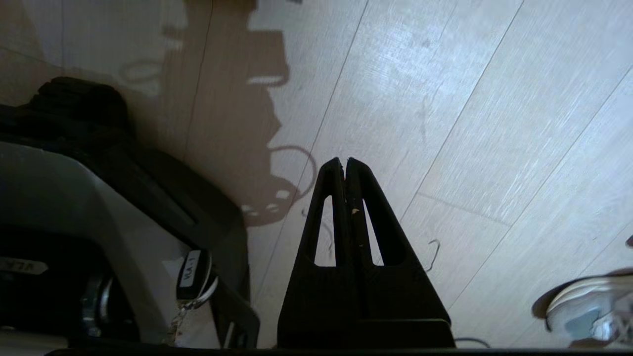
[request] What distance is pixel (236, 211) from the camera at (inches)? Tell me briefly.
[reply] The camera's distance to pixel (236, 211) comes out to 22in.
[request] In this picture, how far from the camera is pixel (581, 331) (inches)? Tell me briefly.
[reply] The camera depth at pixel (581, 331) is 25in.
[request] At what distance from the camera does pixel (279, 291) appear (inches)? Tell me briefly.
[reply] The photo places pixel (279, 291) at a depth of 28in.
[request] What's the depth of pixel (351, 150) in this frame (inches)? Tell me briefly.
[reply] The camera's distance to pixel (351, 150) comes out to 19in.
